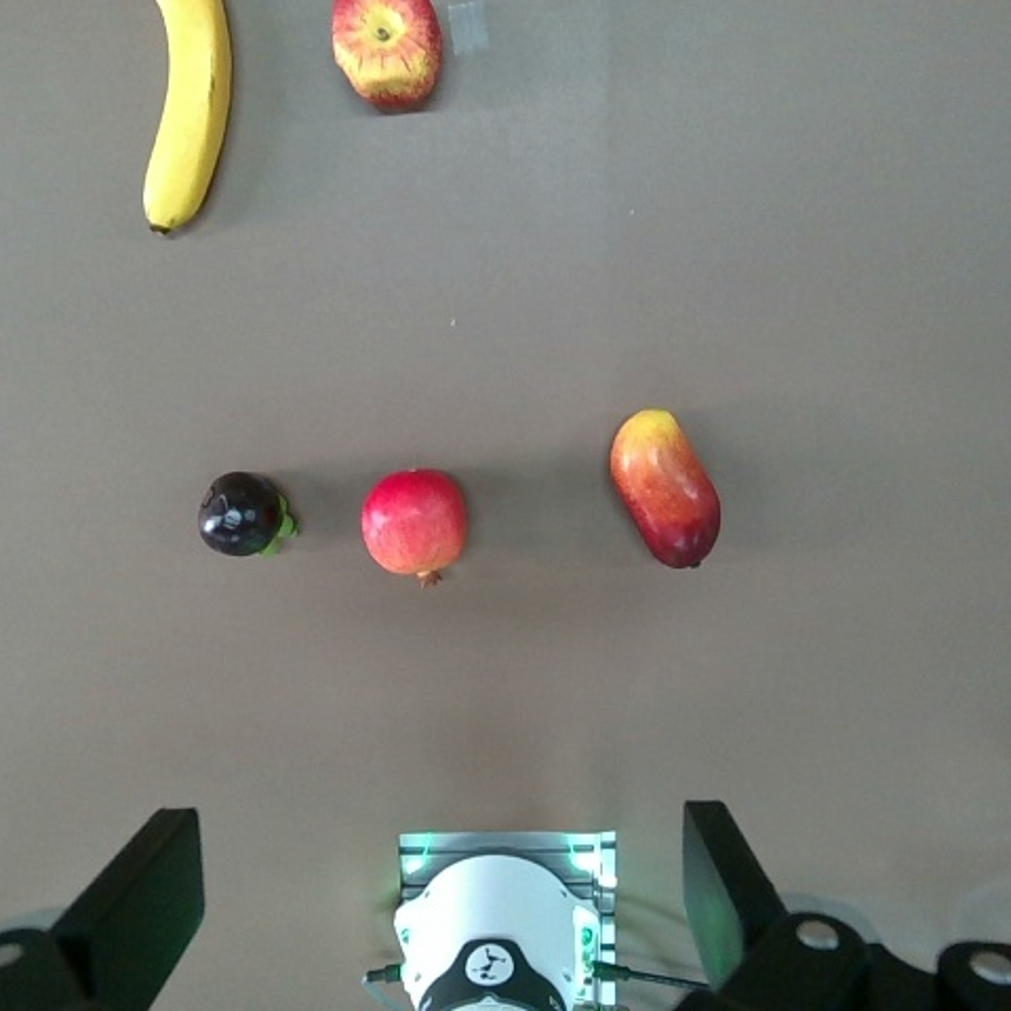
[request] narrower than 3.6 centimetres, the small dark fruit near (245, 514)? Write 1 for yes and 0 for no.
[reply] 0
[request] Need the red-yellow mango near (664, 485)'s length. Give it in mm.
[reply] Best guess, 113 millimetres.
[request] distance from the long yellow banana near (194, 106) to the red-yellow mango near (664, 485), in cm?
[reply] Somewhere around 39.9 centimetres.
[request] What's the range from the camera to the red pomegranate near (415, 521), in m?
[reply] The red pomegranate near (415, 521) sits about 0.577 metres away.
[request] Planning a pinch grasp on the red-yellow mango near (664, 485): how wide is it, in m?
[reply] The red-yellow mango near (664, 485): about 0.060 metres.
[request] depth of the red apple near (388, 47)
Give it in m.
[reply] Depth: 0.494 metres.
